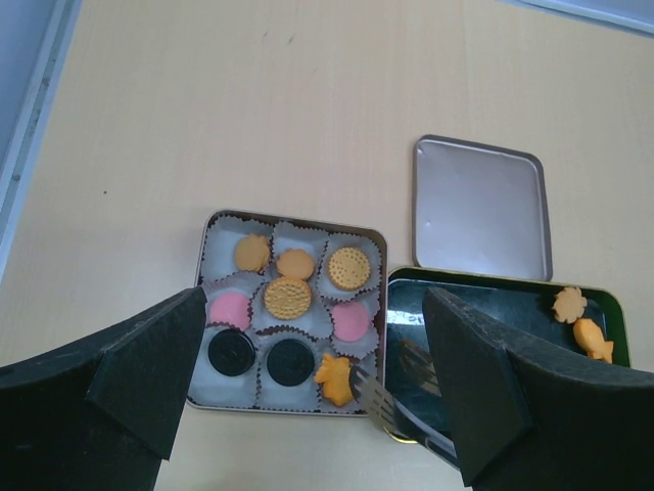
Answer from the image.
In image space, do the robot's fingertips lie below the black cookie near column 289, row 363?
No.
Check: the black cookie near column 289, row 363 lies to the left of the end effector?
Yes
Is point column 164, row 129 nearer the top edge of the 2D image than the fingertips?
Yes.
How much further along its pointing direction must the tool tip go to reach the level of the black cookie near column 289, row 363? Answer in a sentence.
Along the tool axis, the black cookie near column 289, row 363 sits beyond the tool tip by 0.079 m.
